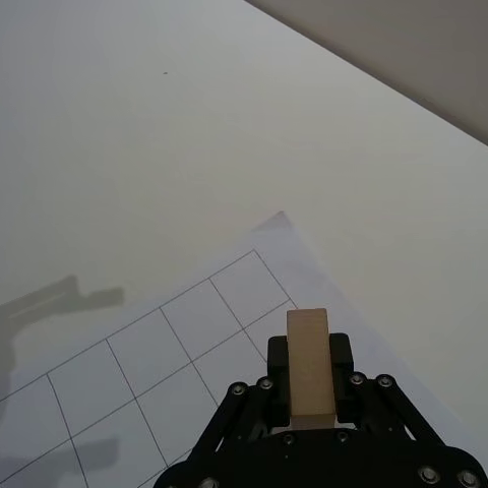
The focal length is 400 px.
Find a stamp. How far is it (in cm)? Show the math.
Position in the image: (308, 367)
Edge pixels: (289, 369), (332, 367)
Span in pixels = √((332 − 289)² + (369 − 367)²) = 43 px
Real span ≈ 1.7 cm
Distance from the camera = focal length × real span / span in pixels = 400 × 1.7 / 43 = 15.8 cm
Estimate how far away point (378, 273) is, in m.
0.24
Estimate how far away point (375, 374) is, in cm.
21.4
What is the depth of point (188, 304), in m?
0.24
